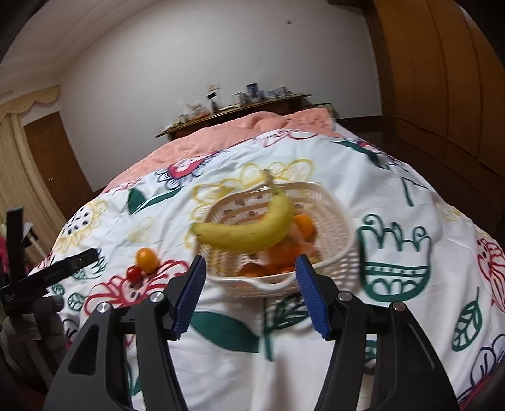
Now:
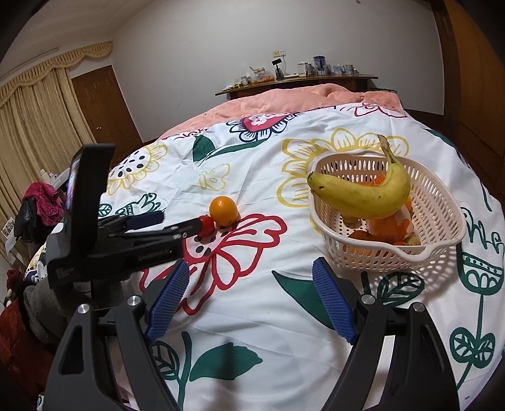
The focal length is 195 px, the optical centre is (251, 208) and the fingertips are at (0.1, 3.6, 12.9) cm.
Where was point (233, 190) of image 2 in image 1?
[155, 240]
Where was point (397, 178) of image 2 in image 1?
[276, 209]
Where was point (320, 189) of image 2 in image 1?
[197, 237]
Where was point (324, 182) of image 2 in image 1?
[200, 230]
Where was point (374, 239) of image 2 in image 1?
[260, 269]
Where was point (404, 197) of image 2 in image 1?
[285, 226]
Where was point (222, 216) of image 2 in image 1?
[144, 265]
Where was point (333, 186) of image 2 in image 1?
[207, 233]
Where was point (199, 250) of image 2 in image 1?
[132, 295]
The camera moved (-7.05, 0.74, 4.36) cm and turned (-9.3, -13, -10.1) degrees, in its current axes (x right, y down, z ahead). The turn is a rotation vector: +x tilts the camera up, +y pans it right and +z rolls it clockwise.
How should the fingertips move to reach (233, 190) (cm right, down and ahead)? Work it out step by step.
Same point in image 1: (155, 240)
Lens distortion: too large to triangulate
Estimated depth ~ 30.1 cm
Right of the camera = (x - centre x) * depth / focal length = (233 - 251) * 30.1 / 195 = -2.8 cm
Down from the camera = (y - centre y) * depth / focal length = (190 - 208) * 30.1 / 195 = -2.8 cm
From the fingertips = (right, down, depth) - fingertips = (-2.8, -2.8, 30.1) - (0.1, 3.6, 12.9) = (-2.9, -6.4, 17.2) cm
Would the fingertips close on that exact spot? no
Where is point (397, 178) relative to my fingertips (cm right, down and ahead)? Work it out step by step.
Same point in image 1: (276, 209)
Lens distortion: too large to triangulate
Estimated depth ~ 15.1 cm
Right of the camera ~ 14.5 cm
Down from the camera ~ -2.9 cm
From the fingertips = (right, down, depth) - fingertips = (14.5, -2.9, 15.1) - (0.1, 3.6, 12.9) = (14.4, -6.5, 2.2) cm
Would the fingertips close on that exact spot? no
